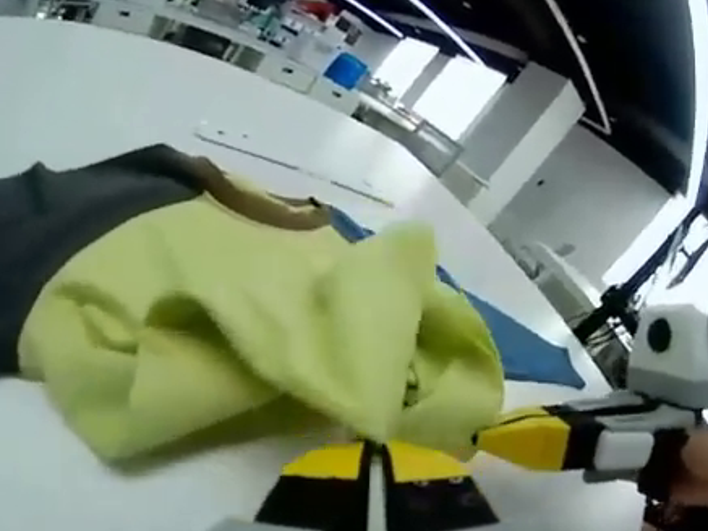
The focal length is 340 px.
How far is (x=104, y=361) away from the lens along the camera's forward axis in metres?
0.103

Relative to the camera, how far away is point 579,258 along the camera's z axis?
4112 mm

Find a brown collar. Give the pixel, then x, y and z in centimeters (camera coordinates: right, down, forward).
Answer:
[266, 206], at (-6.8, -4.7, 25.8)

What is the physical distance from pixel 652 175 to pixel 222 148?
5441mm

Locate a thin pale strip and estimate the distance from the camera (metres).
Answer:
(276, 162), 0.379 metres

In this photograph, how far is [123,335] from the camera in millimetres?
115

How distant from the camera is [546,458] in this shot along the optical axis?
0.436 feet

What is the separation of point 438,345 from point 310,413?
0.076 meters

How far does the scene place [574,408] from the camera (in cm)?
15.6

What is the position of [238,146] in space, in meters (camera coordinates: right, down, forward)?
(-0.128, -0.134, 0.350)

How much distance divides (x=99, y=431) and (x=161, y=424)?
2.5 cm

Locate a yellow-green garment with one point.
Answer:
[260, 314]

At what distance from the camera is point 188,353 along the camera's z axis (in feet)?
0.376

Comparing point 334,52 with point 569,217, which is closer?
point 334,52

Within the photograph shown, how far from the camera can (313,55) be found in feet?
6.799

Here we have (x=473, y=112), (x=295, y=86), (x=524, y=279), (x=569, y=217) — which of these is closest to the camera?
(x=524, y=279)

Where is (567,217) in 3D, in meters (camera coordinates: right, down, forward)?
(3.106, -0.772, 4.271)

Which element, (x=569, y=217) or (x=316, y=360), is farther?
(x=569, y=217)

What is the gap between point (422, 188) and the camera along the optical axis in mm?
737

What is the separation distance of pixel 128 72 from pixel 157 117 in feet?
0.639
